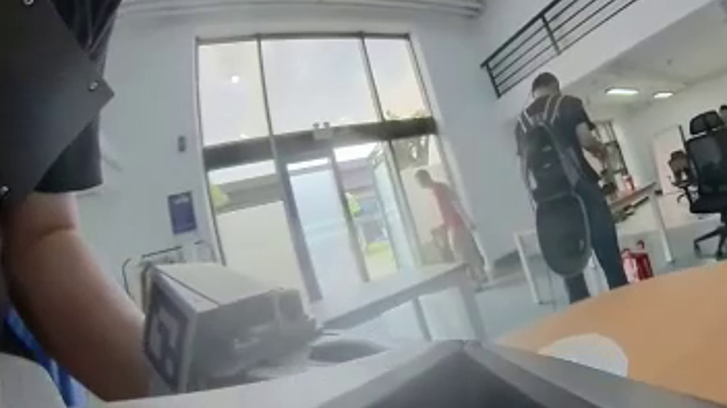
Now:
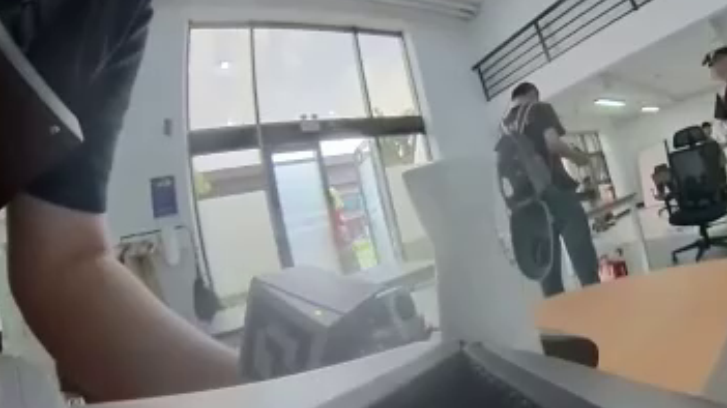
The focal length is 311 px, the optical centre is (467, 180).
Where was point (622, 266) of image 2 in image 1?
[644, 258]
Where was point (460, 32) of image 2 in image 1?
[467, 30]
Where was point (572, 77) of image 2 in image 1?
[583, 68]
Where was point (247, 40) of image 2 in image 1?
[255, 52]
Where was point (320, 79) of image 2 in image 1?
[329, 86]
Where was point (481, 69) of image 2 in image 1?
[490, 65]
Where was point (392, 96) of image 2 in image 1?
[402, 98]
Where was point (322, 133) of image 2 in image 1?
[335, 140]
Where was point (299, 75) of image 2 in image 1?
[309, 84]
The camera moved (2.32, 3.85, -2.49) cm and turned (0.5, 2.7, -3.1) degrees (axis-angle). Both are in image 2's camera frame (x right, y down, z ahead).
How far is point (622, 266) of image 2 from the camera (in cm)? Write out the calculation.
Same point in image 1: (644, 258)
Lens distortion: too large to triangulate
Depth by eye ≈ 277.9 cm
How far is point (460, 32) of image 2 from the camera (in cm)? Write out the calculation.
Same point in image 1: (467, 30)
Lens distortion: too large to triangulate
Depth by eye ≈ 760.1 cm
